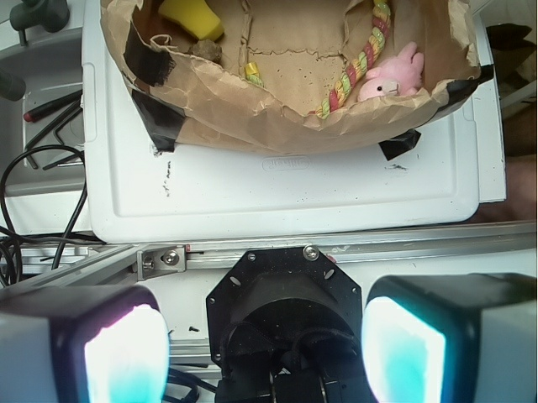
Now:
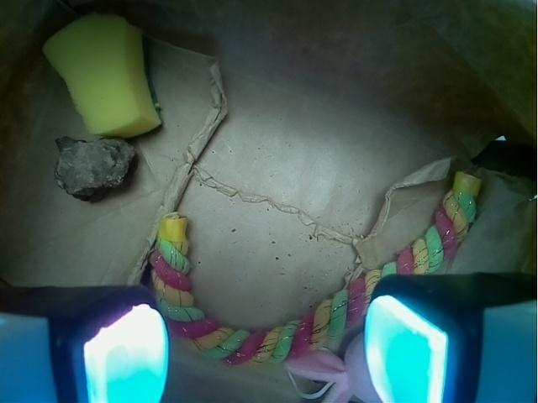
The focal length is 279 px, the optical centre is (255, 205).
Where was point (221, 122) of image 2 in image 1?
[251, 20]
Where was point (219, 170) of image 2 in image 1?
[259, 44]
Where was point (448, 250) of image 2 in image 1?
[384, 32]
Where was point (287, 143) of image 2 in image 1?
[286, 19]
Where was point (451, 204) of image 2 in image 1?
[376, 10]
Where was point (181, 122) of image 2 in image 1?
[232, 28]
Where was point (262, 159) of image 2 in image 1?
[278, 31]
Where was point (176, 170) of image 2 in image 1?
[240, 50]
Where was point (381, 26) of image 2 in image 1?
out of view
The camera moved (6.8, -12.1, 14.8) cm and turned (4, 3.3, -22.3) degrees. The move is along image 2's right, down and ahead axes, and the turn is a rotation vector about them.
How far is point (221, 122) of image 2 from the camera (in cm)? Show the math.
Same point in image 1: (251, 20)
Lens distortion: too large to triangulate
Depth by eye ≈ 15.5 cm
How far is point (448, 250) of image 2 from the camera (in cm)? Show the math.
Same point in image 1: (384, 32)
Lens distortion: too large to triangulate
Depth by eye ≈ 14.2 cm
